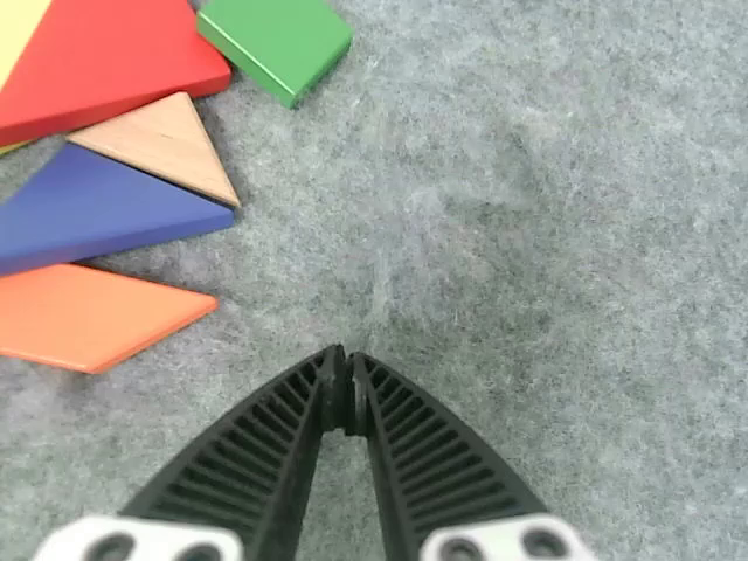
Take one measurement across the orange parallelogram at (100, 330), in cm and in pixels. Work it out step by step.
Actual span ≈ 2.5 cm
Opposite edges: (91, 373), (112, 274)
Span in the image = √((112 − 91)² + (373 − 274)²) = 101 px
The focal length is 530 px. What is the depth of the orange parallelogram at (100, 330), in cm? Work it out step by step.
Depth = focal length × actual span ÷ span in the image = 530 × 2.5 ÷ 101 = 13.1 cm
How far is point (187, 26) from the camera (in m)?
0.158
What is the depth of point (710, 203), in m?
0.187
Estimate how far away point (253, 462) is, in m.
0.090
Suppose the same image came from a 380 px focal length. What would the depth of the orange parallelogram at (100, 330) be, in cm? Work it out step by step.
Depth = focal length × actual span ÷ span in the image = 380 × 2.5 ÷ 101 = 9.4 cm
